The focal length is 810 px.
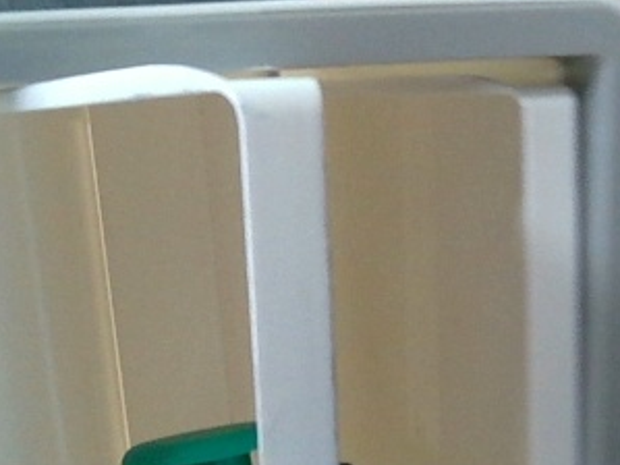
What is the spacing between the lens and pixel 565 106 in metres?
0.169

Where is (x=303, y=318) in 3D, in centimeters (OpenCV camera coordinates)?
(-0.1, 1.3, 12.5)

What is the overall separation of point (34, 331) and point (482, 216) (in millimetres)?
121

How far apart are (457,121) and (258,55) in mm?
86

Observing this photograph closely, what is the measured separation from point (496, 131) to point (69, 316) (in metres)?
0.146

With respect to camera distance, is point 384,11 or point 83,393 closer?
point 384,11

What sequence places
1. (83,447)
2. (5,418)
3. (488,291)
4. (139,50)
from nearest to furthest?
(139,50), (5,418), (488,291), (83,447)

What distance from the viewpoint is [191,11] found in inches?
5.76

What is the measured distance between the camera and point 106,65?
14.4 cm

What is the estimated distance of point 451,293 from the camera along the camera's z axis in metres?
0.245

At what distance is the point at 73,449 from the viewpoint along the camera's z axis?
0.246 m

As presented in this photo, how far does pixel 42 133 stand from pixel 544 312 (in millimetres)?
148

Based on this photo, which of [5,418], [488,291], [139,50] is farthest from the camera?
[488,291]

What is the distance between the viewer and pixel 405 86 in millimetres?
171

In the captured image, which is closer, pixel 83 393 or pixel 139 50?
pixel 139 50

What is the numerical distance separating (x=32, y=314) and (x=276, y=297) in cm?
11.2

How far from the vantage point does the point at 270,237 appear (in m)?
0.122

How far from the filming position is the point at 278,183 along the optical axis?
0.396 feet

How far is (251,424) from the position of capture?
0.203 metres

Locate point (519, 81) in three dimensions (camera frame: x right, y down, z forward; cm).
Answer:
(4.5, -3.2, 16.9)

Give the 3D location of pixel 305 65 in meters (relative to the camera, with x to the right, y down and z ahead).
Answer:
(-0.001, -0.031, 0.152)

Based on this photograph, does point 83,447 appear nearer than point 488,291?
No
